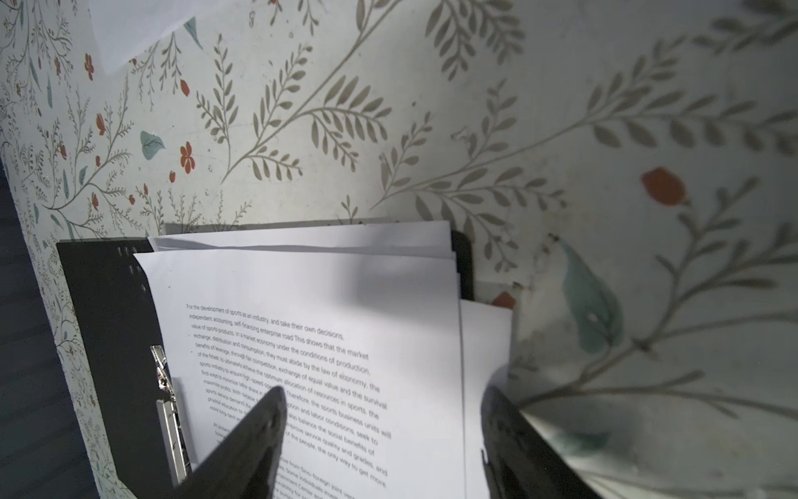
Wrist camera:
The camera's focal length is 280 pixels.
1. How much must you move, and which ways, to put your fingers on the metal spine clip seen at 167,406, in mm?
Approximately 148 millimeters to the left, 93 millimeters down and 64 millimeters forward.
